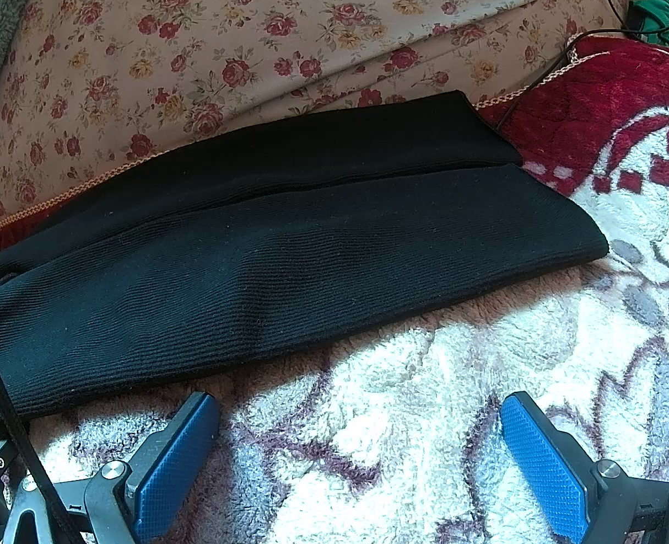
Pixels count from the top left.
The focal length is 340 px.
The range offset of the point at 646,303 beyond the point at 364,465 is 3.1 cm.
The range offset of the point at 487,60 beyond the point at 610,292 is 13.4 cm.
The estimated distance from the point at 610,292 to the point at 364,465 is 14.4 cm.
